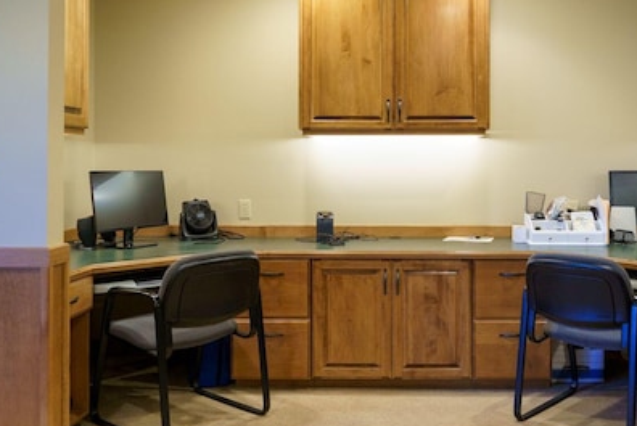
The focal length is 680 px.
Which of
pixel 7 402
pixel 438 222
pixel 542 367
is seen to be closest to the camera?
pixel 7 402

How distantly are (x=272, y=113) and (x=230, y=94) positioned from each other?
277 mm

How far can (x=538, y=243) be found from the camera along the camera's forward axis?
3.58 metres

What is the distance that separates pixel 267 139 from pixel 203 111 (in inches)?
16.5

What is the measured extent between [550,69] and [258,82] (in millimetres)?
1752

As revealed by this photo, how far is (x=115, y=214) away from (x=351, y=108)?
53.6 inches

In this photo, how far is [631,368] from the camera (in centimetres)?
261

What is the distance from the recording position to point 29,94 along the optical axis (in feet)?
8.19

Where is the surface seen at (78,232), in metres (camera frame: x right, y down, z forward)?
(-1.27, 0.10, 3.77)

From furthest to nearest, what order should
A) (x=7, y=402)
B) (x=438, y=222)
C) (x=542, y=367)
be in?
1. (x=438, y=222)
2. (x=542, y=367)
3. (x=7, y=402)

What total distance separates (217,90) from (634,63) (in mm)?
2493

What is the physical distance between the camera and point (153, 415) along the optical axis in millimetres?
3271

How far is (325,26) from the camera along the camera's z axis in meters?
3.72

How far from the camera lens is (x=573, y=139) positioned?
3884mm

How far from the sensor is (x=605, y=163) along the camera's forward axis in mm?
3858

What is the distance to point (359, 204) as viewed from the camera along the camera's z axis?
161 inches

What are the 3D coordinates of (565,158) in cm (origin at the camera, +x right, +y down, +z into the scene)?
(147, -33, 389)

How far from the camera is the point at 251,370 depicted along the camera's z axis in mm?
3545

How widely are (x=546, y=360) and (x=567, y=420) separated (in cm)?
42

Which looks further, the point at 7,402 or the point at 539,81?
the point at 539,81

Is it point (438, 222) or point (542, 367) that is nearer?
point (542, 367)

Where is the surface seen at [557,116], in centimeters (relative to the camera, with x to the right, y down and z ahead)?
(142, -57, 389)
